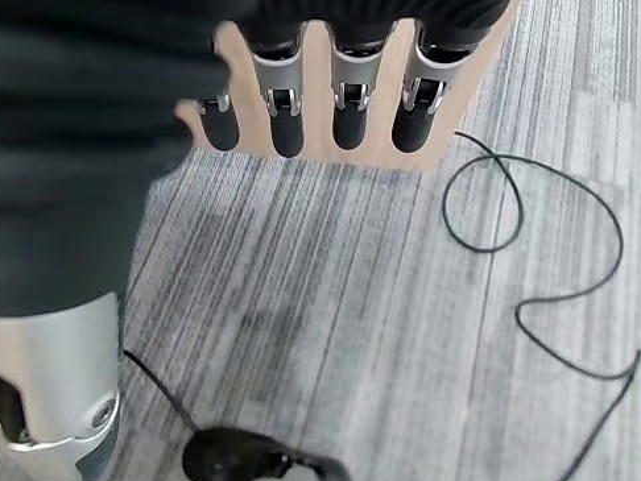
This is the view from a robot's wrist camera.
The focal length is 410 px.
The camera is separated from the spot at pixel [621, 108] by 70cm.
The distance between the lens and the spot at pixel [557, 278] is 58cm.
Relative to the camera, the spot at pixel [173, 272] sits at a depth of 54cm.
In camera coordinates, the spot at pixel [263, 335] has a depth of 52cm.
When the spot at pixel [420, 67] and the spot at pixel [194, 204] are compared by camera distance, the farther is the spot at pixel [194, 204].
